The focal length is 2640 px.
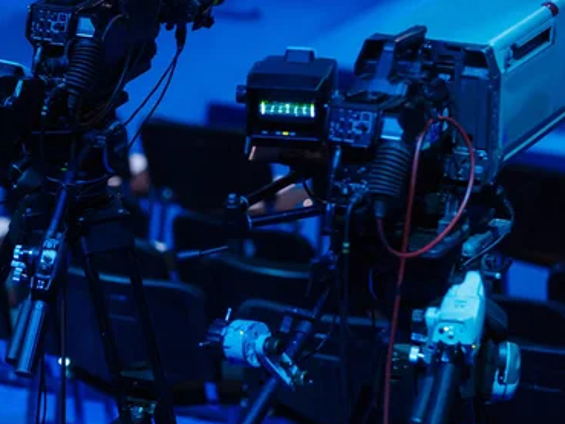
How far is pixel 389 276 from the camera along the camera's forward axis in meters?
4.89

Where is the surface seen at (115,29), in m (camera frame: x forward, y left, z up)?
(5.14, 0.32, 0.35)

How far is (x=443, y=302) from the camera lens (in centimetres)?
445

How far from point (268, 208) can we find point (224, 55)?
411 centimetres

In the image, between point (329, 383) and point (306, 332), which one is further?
point (329, 383)

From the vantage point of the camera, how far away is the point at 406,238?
179 inches

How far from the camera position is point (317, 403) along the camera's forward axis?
660 centimetres

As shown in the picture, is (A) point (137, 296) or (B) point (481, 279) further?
(A) point (137, 296)

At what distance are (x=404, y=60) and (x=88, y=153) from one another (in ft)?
2.36

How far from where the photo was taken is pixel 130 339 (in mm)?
6983

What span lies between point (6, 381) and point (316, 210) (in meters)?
4.21

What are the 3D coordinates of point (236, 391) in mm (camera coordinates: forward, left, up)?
(7316, 127, -496)

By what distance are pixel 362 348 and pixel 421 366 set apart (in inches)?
68.2

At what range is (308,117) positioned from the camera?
4.66 meters

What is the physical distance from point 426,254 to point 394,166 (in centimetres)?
18

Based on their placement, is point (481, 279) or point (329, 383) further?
point (329, 383)

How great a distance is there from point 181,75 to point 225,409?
659 centimetres

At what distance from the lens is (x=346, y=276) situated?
457 cm

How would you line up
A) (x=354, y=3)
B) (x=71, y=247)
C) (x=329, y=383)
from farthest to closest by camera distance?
(x=354, y=3)
(x=329, y=383)
(x=71, y=247)

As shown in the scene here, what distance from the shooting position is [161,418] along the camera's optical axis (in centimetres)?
581

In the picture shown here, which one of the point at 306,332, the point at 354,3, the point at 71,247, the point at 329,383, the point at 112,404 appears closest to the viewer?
the point at 306,332

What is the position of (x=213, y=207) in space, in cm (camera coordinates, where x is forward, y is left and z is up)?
(1005, 26, 2)

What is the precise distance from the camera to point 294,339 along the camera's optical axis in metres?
4.58
